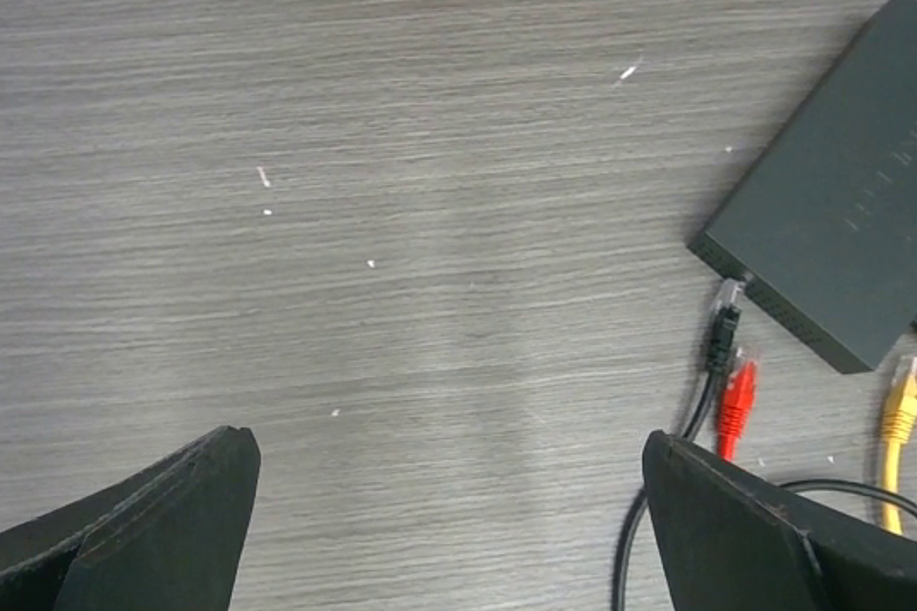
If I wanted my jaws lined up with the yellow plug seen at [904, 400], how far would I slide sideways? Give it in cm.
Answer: right: 20.9 cm
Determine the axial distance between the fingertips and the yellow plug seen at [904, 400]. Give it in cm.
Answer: roughly 10.2 cm
